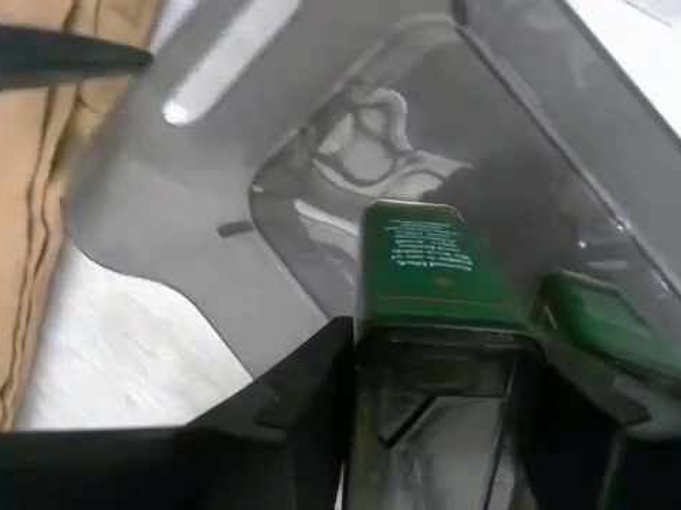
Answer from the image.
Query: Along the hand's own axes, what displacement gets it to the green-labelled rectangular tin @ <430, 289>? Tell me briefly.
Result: Roughly 0.1 inches left, 0.7 inches up and 0.5 inches back.
